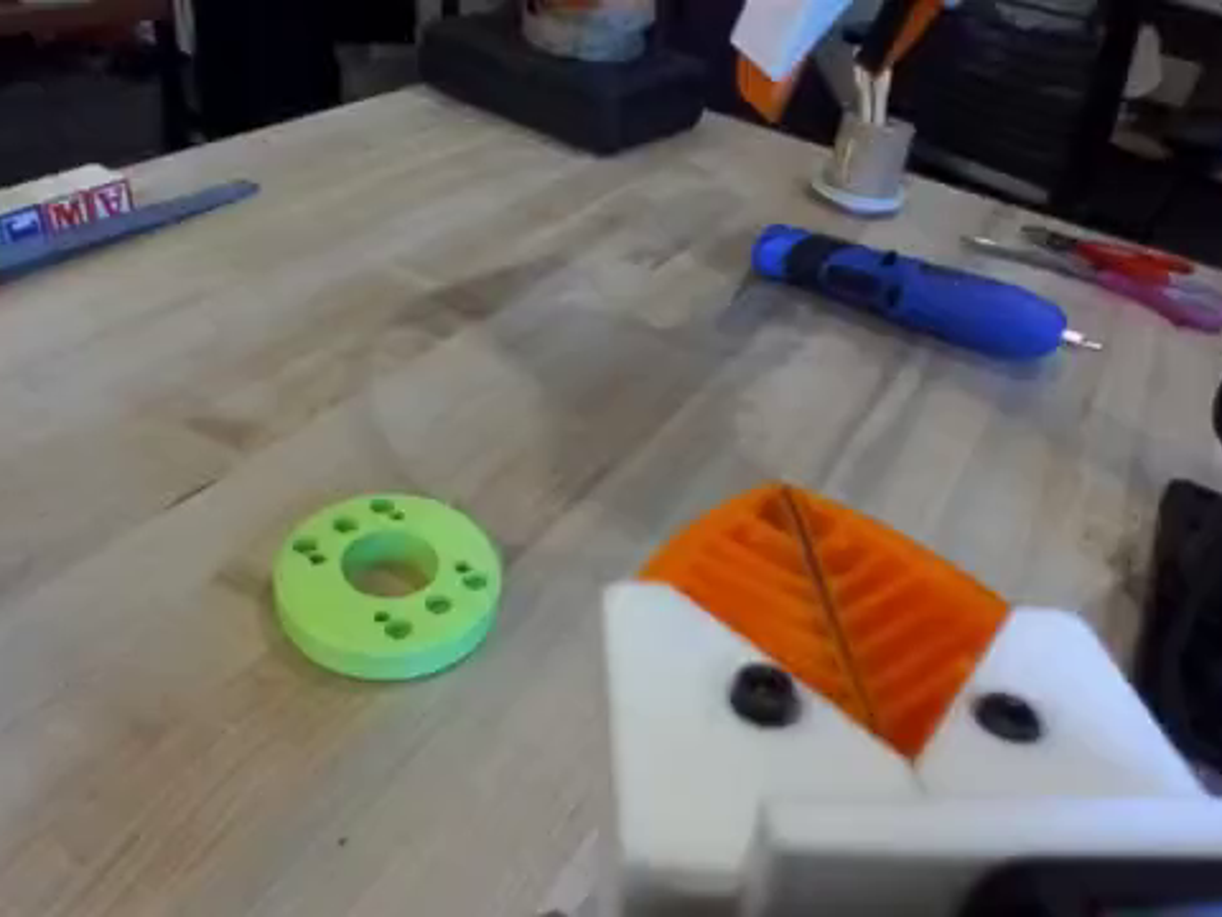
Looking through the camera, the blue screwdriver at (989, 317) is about 592 millimeters away.
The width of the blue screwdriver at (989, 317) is 44 millimeters.
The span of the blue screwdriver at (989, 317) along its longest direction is 239 millimeters.
